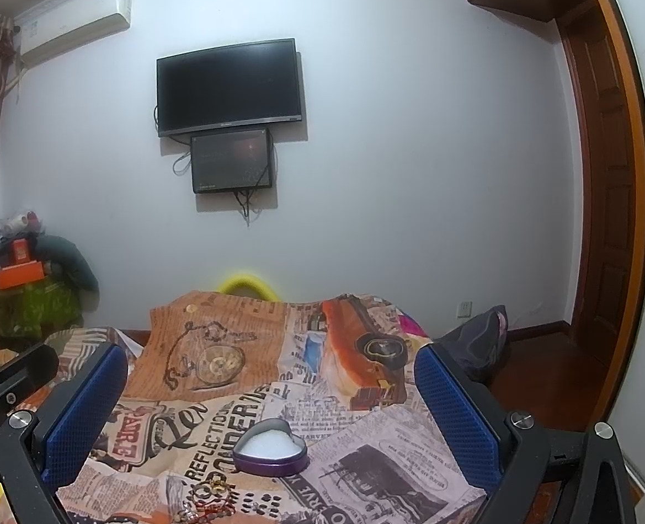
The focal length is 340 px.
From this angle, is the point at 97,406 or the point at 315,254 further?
the point at 315,254

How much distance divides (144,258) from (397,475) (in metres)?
1.67

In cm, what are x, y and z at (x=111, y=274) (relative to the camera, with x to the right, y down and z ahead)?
(-116.6, 7.8, 164.3)

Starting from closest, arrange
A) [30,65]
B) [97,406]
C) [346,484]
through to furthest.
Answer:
[97,406]
[346,484]
[30,65]

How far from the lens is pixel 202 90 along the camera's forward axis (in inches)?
55.97

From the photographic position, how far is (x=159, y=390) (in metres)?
0.70

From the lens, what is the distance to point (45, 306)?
4.259 ft

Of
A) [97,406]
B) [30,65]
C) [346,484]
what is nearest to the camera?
[97,406]

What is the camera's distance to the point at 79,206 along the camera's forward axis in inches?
61.16

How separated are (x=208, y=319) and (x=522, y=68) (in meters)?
2.10

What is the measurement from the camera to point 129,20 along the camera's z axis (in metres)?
1.36

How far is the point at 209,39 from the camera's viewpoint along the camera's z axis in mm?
1432

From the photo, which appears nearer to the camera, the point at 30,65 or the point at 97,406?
the point at 97,406

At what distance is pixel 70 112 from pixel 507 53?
2597mm

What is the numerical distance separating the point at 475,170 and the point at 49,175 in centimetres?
243.1

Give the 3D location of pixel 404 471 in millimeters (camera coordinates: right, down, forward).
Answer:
(117, 270, 377)

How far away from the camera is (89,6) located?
3.936 feet

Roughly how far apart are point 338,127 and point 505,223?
1.05 meters

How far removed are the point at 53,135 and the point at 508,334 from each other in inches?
118.85

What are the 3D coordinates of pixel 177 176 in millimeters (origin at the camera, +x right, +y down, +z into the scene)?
(-719, -435, 1570)

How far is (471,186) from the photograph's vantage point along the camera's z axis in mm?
1650

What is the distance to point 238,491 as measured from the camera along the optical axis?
1.151ft

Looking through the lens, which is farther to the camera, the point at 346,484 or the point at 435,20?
the point at 435,20
